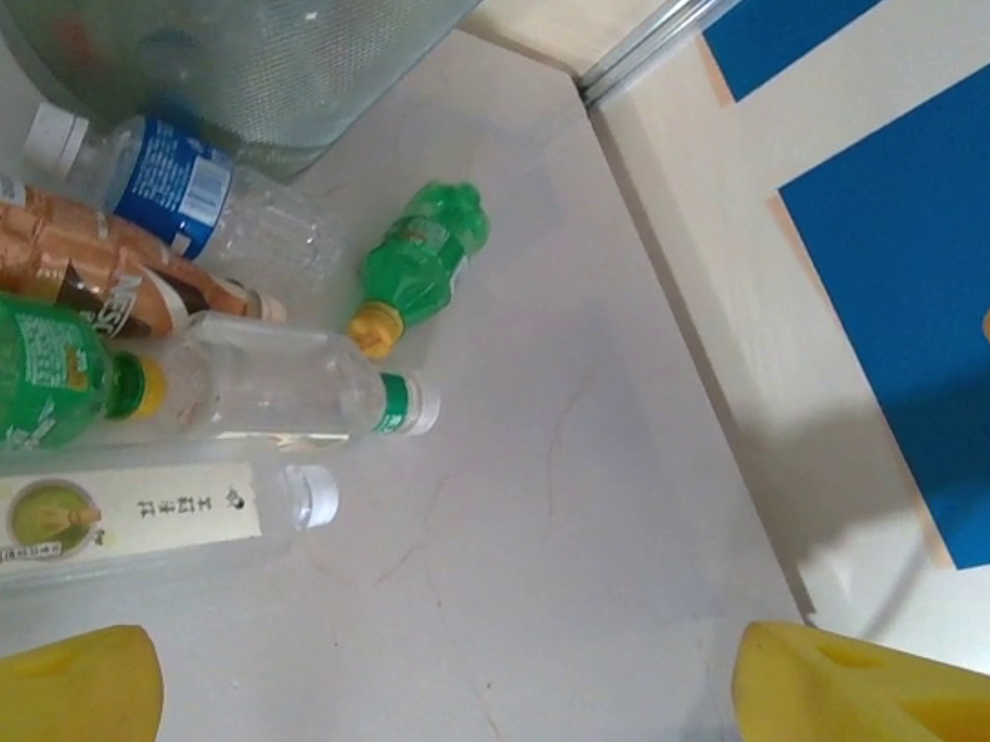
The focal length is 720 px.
Does nudging the white-labelled bottle @ (223, 216) toward the right edge of the picture mean closing in on the yellow cap @ (379, 326) sideways?
A: yes
B: no
A

Pick the item nearer the photo's left edge: the white cap @ (57, 134) or the white-labelled bottle @ (223, 216)?
A: the white cap
B: the white-labelled bottle
A

If the white cap @ (57, 134) were pushed a little toward the left edge of the frame, would it get farther from the centre?
A: no
B: yes
B

